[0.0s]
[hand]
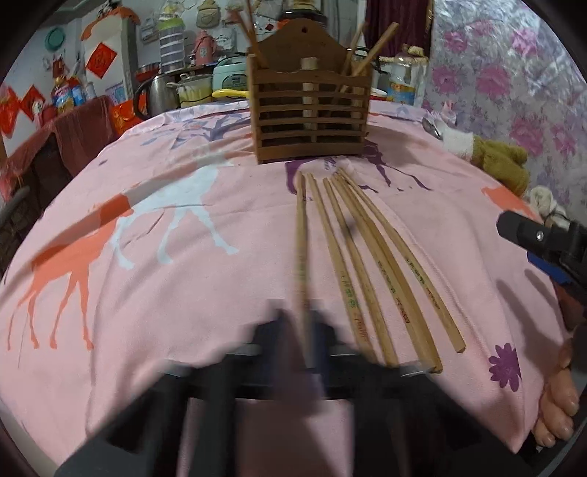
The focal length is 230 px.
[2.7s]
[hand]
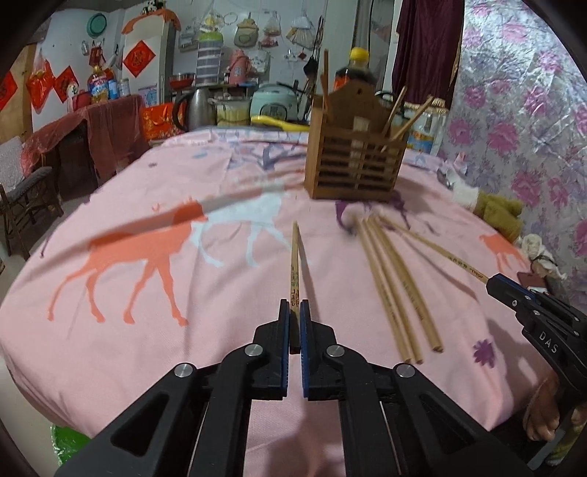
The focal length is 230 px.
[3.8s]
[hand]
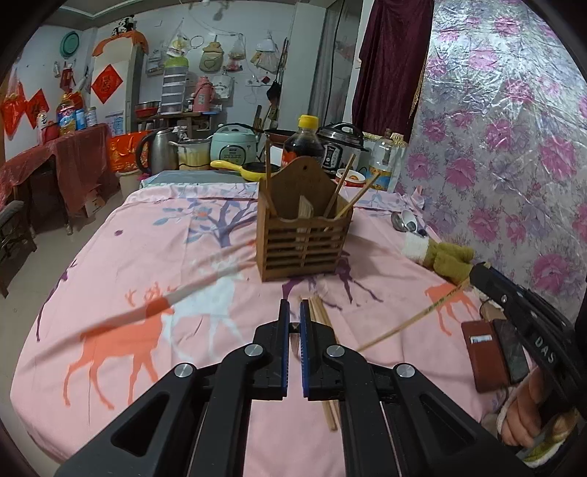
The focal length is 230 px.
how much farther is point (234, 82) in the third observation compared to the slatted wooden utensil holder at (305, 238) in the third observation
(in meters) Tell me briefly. My estimate is 1.499 meters.
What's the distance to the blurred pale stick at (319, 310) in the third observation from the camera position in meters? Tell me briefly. I'd say 0.341 meters.
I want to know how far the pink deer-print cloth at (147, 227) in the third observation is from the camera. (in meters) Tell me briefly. The camera is 0.451 meters from the pink deer-print cloth at (147, 227) in the third observation.
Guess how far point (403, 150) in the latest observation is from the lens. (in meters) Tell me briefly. I'd say 0.775 meters.
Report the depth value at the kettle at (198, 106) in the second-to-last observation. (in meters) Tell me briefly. 0.801 meters, roughly.
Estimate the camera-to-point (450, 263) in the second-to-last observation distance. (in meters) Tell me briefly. It's about 0.251 meters away.
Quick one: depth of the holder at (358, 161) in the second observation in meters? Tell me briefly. 0.309 meters.
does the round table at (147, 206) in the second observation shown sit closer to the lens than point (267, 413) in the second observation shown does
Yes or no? No.
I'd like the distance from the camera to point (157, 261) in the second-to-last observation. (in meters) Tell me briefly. Maybe 0.203 meters.
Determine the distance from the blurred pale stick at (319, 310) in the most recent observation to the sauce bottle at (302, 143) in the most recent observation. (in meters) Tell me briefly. Best guess: 0.275 meters.
